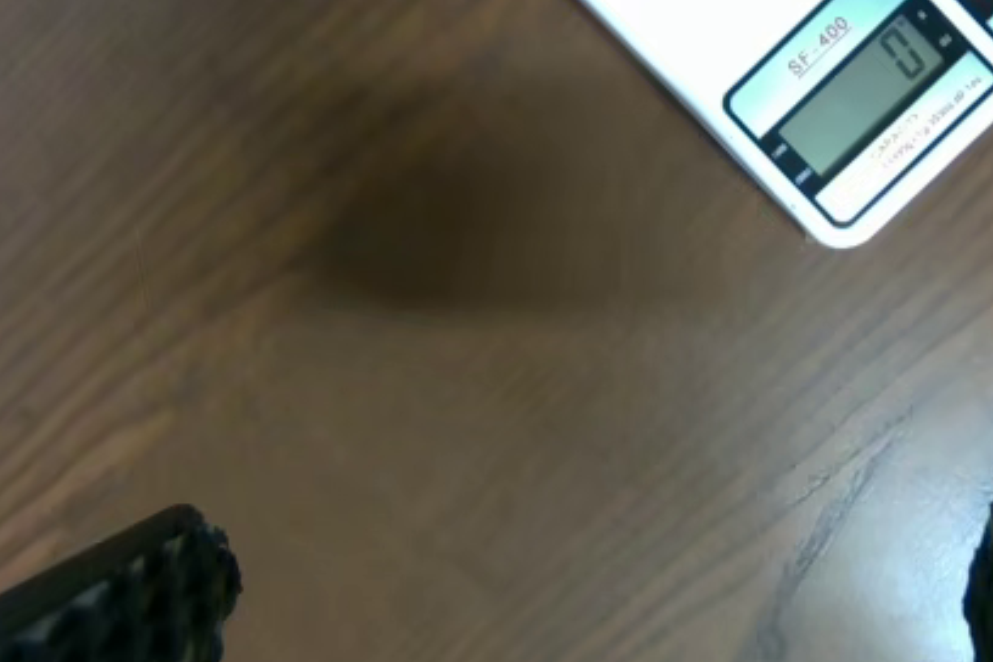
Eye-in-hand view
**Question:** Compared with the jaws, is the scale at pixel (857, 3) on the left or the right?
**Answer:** right

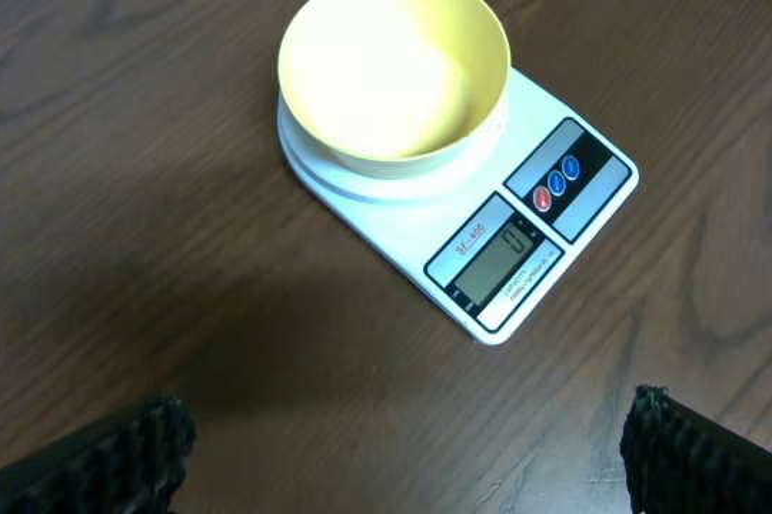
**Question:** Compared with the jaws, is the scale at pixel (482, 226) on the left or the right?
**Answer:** right

